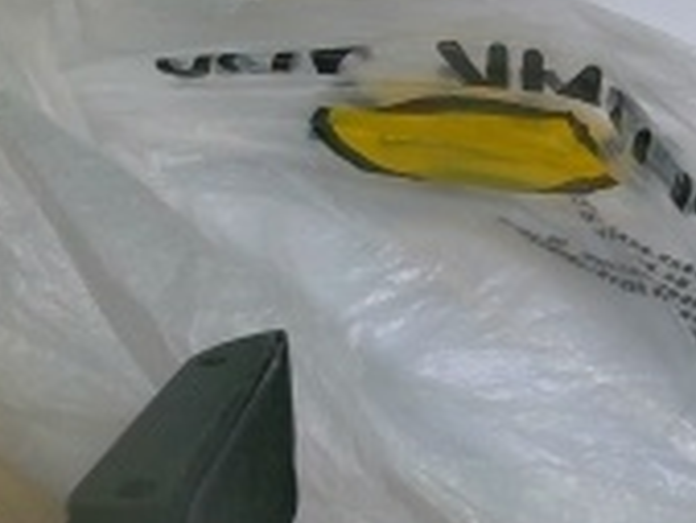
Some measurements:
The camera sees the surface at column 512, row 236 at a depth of 24 centimetres.
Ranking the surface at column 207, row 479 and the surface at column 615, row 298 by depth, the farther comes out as the surface at column 615, row 298.
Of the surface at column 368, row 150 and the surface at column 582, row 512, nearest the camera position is the surface at column 582, row 512.
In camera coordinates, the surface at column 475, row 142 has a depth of 25 centimetres.
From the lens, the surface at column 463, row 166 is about 25 centimetres away.
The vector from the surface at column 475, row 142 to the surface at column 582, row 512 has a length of 11 centimetres.
